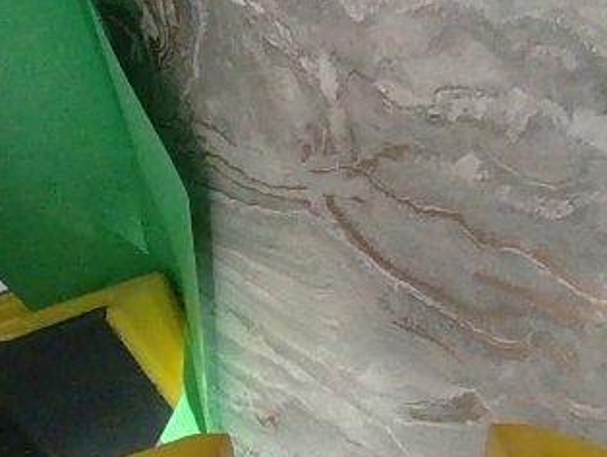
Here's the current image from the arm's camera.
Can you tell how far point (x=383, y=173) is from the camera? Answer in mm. 144 mm
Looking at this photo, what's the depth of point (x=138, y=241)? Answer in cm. 22.4 cm
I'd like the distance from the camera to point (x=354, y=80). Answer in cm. 14.1 cm
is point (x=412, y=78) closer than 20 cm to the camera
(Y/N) Y
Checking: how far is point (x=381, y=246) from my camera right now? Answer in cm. 15.2 cm
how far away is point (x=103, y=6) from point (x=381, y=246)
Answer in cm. 11.2 cm
